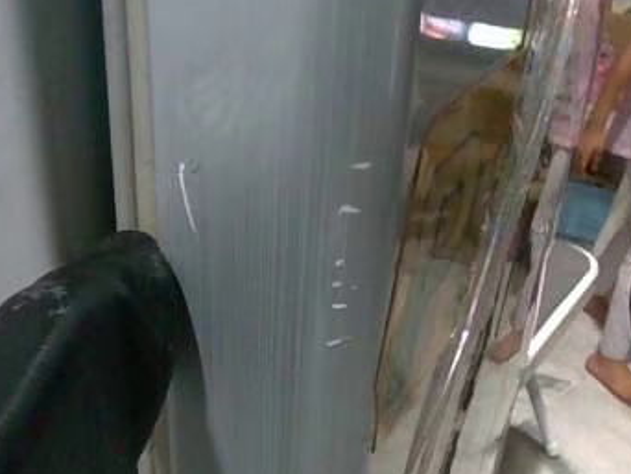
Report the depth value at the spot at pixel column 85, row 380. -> 7.2 cm or so.
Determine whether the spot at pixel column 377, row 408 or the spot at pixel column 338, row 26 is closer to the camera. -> It's the spot at pixel column 338, row 26.
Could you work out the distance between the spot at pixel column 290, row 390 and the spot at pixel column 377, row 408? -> About 1.5 cm.
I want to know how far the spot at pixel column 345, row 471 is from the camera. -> 9.9 cm.
